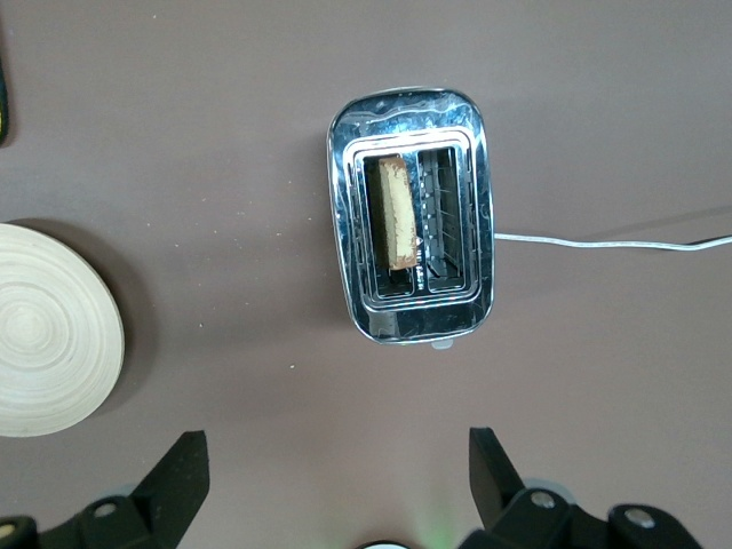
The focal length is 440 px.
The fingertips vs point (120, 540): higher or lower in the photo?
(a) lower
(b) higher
b
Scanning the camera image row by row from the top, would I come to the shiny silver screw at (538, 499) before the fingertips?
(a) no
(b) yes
a
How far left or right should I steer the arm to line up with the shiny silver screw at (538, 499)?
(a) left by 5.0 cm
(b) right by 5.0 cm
b
